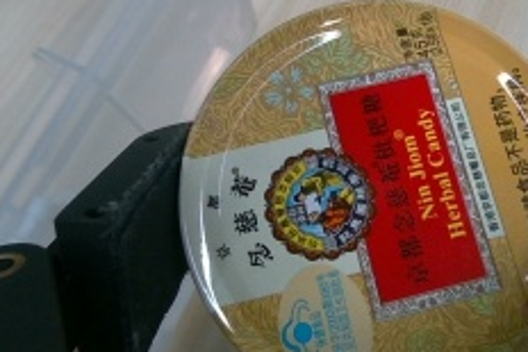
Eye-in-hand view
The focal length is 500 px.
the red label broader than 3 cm No
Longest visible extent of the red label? 3.4 cm
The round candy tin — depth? 7.9 cm
